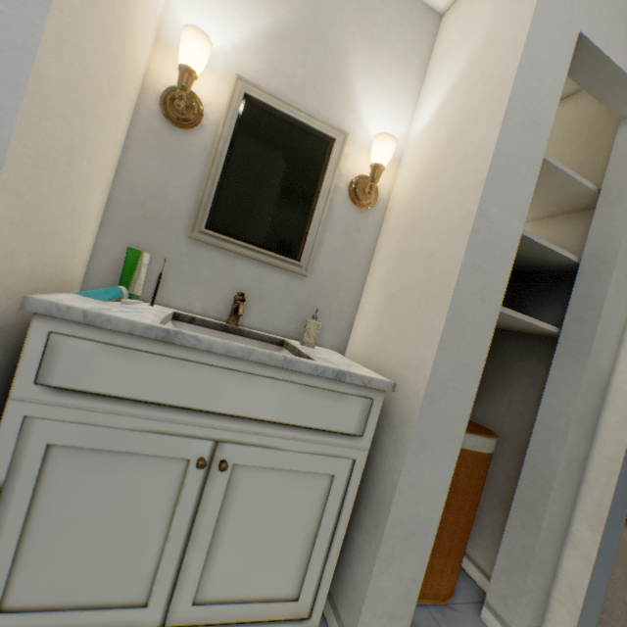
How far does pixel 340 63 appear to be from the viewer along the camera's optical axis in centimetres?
134

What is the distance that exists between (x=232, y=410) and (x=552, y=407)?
1224 mm

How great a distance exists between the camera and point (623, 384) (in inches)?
46.0

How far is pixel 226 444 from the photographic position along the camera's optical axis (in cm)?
82

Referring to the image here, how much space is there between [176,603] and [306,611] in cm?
38

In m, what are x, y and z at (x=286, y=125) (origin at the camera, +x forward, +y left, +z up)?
(1.29, 0.11, 0.77)

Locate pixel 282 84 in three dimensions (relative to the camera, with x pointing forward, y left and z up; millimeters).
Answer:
(1270, 125, 926)

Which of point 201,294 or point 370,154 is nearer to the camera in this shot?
point 201,294

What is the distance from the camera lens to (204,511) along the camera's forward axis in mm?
818

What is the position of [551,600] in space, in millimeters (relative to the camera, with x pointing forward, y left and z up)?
(1192, -904, -1090)

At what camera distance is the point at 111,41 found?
825 millimetres

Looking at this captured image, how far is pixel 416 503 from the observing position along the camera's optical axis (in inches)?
37.8

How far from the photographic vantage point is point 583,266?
126 cm

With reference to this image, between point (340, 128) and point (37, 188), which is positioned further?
point (340, 128)

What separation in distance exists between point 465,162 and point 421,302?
486mm

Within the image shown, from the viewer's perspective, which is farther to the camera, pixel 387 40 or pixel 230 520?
pixel 387 40

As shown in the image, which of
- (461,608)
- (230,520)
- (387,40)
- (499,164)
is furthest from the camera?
(387,40)

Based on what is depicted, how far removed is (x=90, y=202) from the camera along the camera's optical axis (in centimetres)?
98

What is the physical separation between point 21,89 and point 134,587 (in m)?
1.12

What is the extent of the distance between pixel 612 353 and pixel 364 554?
1.18m

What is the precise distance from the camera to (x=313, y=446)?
2.96ft

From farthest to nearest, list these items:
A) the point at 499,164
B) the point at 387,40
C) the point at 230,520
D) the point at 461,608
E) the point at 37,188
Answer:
the point at 387,40 → the point at 461,608 → the point at 499,164 → the point at 230,520 → the point at 37,188

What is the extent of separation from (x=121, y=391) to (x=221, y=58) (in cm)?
124
